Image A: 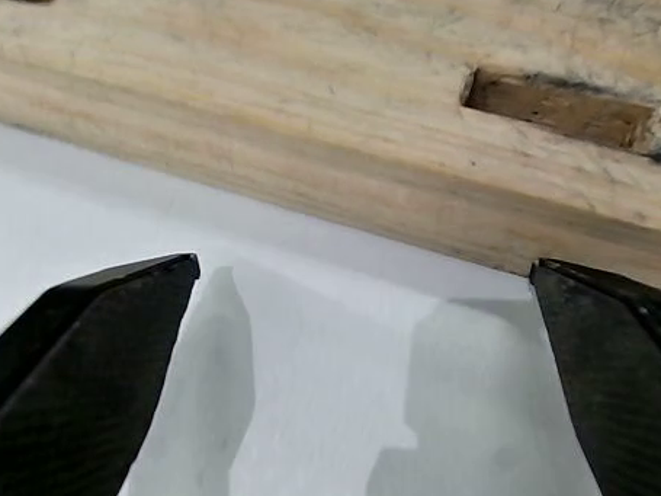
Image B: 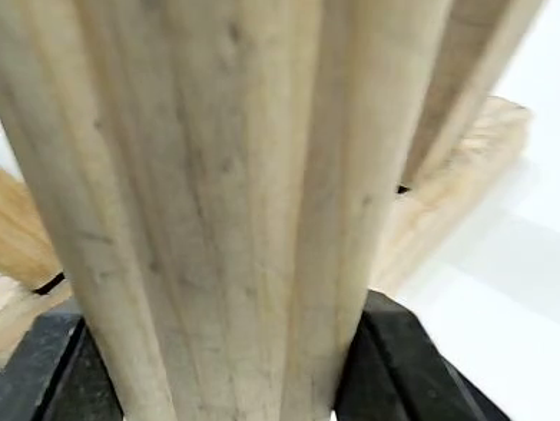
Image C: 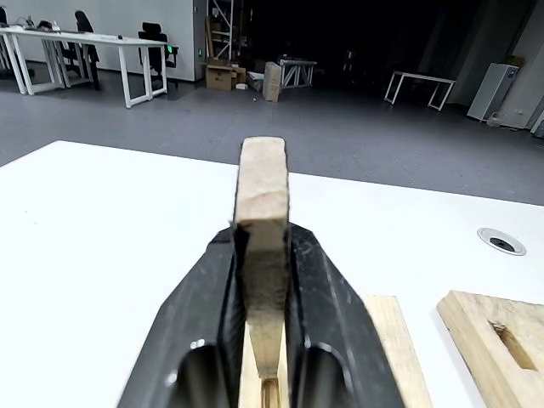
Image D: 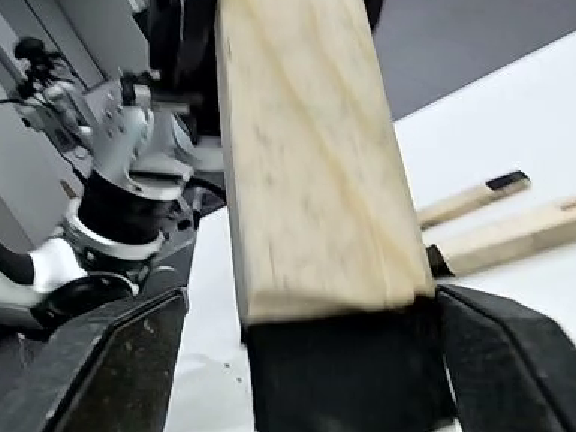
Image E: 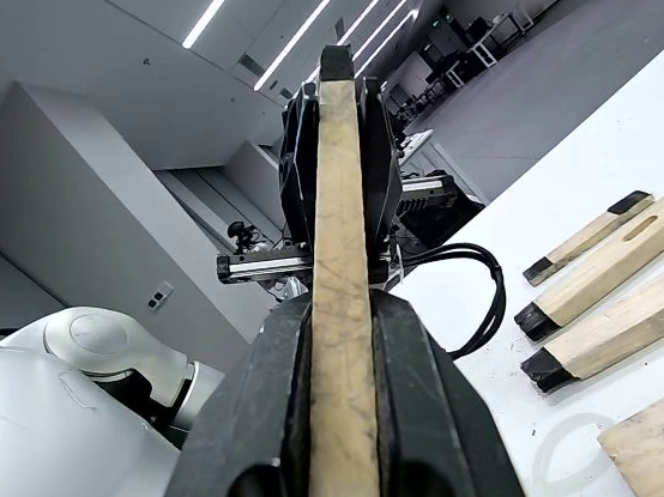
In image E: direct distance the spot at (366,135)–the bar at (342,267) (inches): 2
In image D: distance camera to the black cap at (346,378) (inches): 4
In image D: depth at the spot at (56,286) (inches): 14
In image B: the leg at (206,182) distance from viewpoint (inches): 2
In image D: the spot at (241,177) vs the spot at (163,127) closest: spot at (241,177)
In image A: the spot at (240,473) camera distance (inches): 4
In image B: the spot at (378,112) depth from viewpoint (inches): 2
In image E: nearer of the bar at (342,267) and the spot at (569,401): bar at (342,267)
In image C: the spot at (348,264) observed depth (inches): 11
